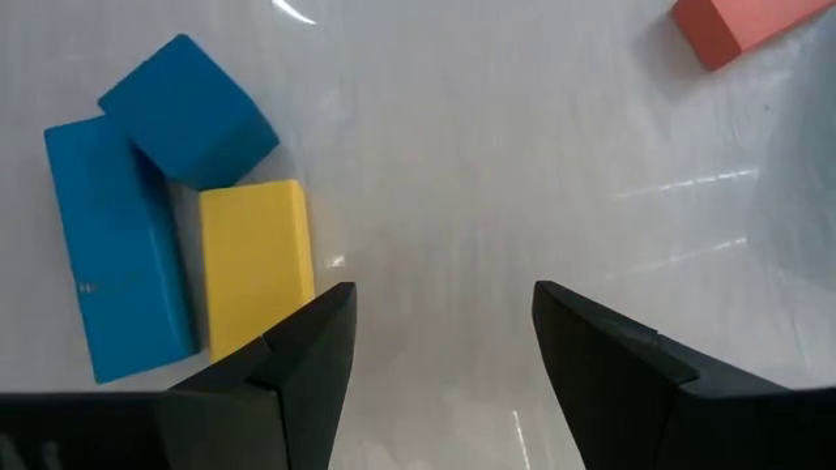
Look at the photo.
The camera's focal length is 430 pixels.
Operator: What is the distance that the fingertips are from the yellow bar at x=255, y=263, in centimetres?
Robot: ~5.4 centimetres
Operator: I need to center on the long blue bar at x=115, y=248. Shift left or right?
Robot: left
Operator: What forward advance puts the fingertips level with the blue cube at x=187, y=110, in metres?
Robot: ~0.014 metres
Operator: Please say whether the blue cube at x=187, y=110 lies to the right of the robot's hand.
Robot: no
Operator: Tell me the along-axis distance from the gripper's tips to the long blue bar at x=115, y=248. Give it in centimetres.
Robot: ~0.6 centimetres
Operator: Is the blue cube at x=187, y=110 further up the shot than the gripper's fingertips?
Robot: yes
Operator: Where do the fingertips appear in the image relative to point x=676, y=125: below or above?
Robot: below
